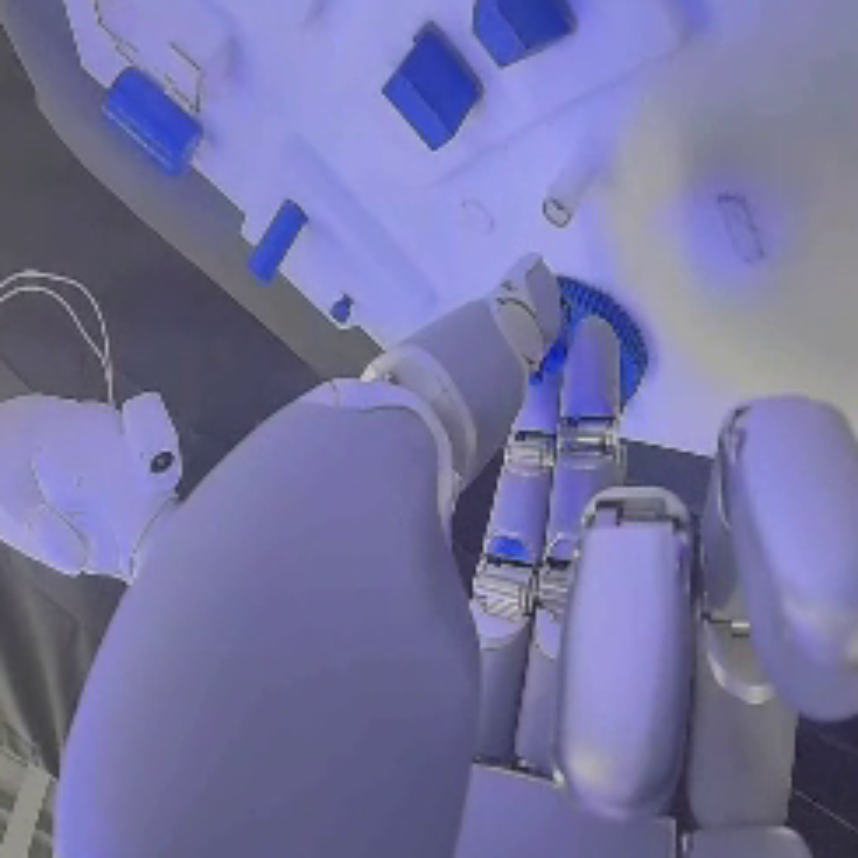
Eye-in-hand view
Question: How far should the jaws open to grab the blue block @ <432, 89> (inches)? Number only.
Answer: 0.8

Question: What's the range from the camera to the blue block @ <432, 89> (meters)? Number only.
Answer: 0.111

